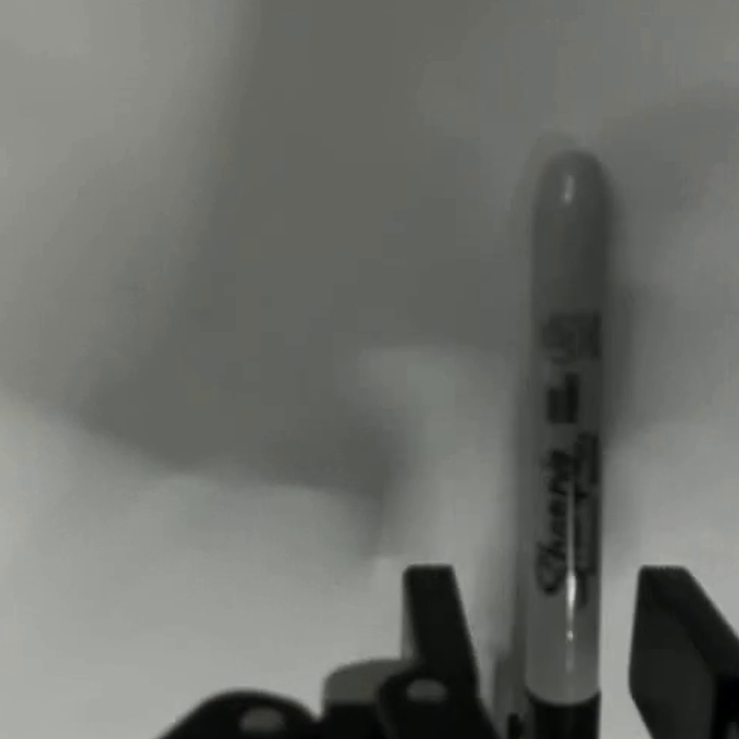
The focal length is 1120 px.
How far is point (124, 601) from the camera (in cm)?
18.5
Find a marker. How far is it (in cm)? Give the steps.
Location: (559, 555)
Edge pixels: (525, 494), (601, 495)
Apparent size = sqrt((601 - 525)^2 + (495 - 494)^2) = 76 px
Real size: about 1.2 cm
Distance from the camera = focal length * real size / apparent size = 1120 * 1.2 / 76 = 17.7 cm
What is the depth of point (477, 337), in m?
0.169
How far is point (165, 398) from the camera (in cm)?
16.7
